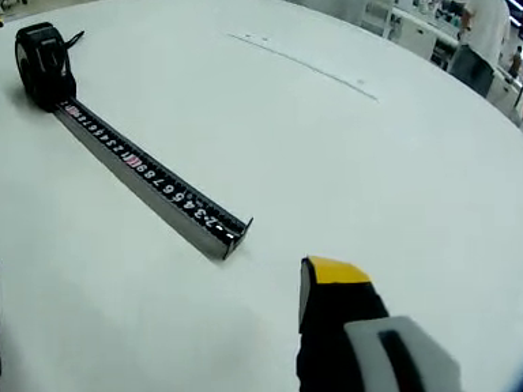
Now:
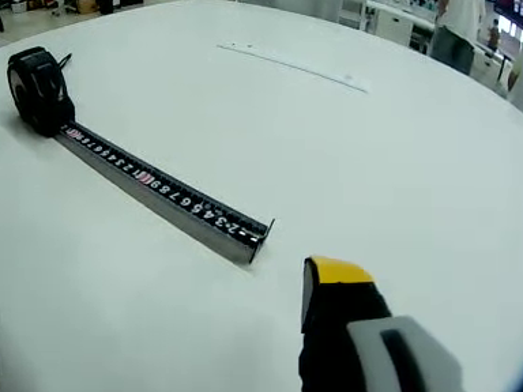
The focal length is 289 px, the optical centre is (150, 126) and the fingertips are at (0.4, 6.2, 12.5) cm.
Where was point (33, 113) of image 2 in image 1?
[34, 87]
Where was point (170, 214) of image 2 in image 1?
[152, 200]
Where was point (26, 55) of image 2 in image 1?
[33, 29]
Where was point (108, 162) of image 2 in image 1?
[100, 142]
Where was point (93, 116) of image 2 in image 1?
[97, 94]
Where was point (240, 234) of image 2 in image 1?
[217, 228]
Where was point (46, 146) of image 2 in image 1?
[46, 120]
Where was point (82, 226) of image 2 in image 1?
[66, 203]
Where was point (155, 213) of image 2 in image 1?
[139, 197]
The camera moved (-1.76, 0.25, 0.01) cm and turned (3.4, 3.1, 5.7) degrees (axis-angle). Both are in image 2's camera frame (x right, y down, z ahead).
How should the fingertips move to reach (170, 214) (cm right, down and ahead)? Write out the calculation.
In image 1: (152, 200)
Lens distortion: small
Corrected for the turn = (152, 200) rotated by (-3.4, -3.1, -5.7) degrees = (145, 219)
Shift in x = 145 - 170 = -25 px
Pixels from centre = 145 - 150 = -5 px
Depth = (focal length * move right - pixels from centre * move ahead) / shift = (289 * (-1.76) - (-5) * 0.01) / (-25) = (-508.64 - (-0.05)) / (-25) = -508.59 / (-25) = 20.3 cm
Right of the camera: about 1.5 cm
Down from the camera: about 6.4 cm
Offset = (right, down, depth) - fingertips = (1.5, 6.4, 20.3) - (0.4, 6.2, 12.5) = (1.1, 0.2, 7.8) cm
If I closed now, would that point be between the fingertips? no
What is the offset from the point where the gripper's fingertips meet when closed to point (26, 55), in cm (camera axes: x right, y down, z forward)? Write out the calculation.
In image 1: (33, 29)
Lens distortion: large, but it mostly cancels out here
Corrected for the turn = (33, 29) rotated by (-3.4, -3.1, -5.7) degrees = (8, 58)
Shift in x = 8 - 26 = -18 px
Pixels from centre = 8 - 150 = -142 px
Depth = (focal length * move right - pixels from centre * move ahead) / shift = (289 * (-1.76) - (-142) * 0.01) / (-18) = (-508.64 - (-1.42)) / (-18) = -507.22 / (-18) = 28.2 cm
Right of the camera: about -13.2 cm
Down from the camera: about -7.7 cm
Offset = (right, down, depth) - fingertips = (-13.2, -7.7, 28.2) - (0.4, 6.2, 12.5) = (-13.6, -13.9, 15.7) cm
If I closed now, would that point be between the fingertips? no
